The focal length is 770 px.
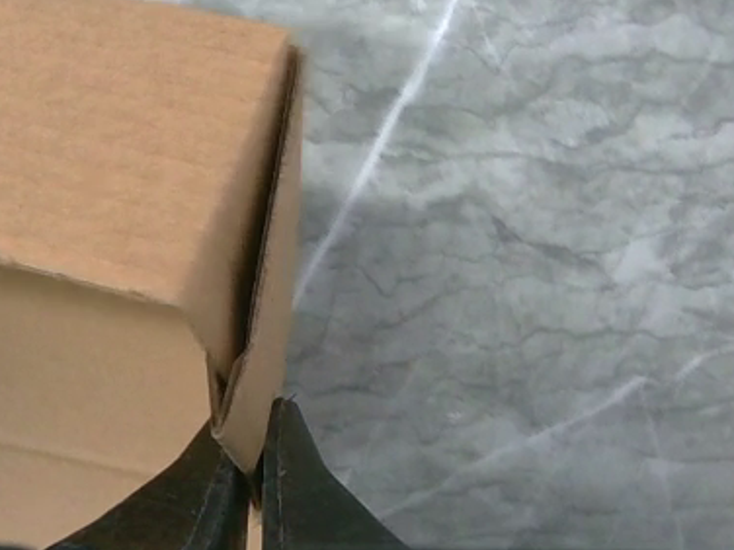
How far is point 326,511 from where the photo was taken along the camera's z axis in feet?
0.29

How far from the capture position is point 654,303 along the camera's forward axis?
0.640 ft

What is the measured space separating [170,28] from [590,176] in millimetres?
120

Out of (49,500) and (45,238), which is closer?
(45,238)

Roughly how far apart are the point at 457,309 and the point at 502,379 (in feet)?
0.07

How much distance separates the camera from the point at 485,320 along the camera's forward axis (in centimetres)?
19.3

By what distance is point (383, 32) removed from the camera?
19.9 centimetres

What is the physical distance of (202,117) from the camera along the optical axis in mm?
104

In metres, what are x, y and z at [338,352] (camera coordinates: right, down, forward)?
(-0.007, 0.019, 0.191)

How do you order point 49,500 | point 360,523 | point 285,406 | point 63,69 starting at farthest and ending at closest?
point 49,500
point 285,406
point 63,69
point 360,523

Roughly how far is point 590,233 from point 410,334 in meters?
0.05

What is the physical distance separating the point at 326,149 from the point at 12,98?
0.334 feet

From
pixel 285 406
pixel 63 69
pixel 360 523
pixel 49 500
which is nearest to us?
pixel 360 523

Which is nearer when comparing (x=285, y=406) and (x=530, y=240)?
(x=285, y=406)

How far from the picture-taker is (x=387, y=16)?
0.20m

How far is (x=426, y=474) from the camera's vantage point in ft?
0.62

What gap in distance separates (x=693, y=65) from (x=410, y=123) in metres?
0.07

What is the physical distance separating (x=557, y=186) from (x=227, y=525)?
137 mm

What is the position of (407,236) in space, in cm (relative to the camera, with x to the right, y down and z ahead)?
(1.0, -0.9, 19.4)

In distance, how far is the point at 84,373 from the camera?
181 millimetres

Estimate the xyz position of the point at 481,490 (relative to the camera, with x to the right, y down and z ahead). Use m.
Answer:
(0.028, 0.053, 0.189)

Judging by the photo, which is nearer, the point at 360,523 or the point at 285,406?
the point at 360,523

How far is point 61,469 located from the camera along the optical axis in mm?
180
